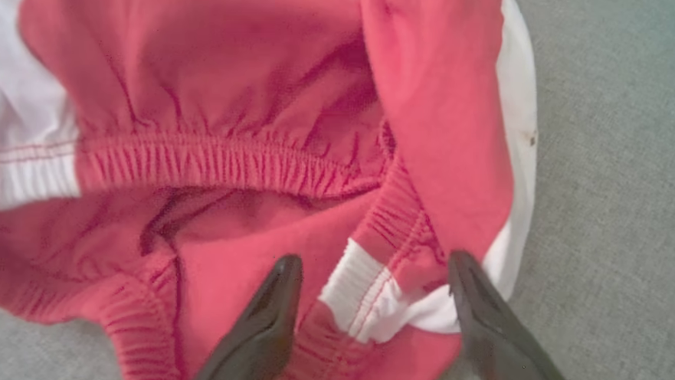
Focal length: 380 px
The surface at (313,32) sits 13.5 centimeters from the camera.
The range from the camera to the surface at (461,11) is 11.0 centimeters.
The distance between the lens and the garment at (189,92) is 12.7 centimeters.
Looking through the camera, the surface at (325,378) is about 10.3 centimeters away.
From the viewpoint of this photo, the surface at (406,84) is 11.2 centimeters away.
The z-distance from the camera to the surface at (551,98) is 17.4 centimeters.
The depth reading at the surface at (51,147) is 11.6 centimeters.
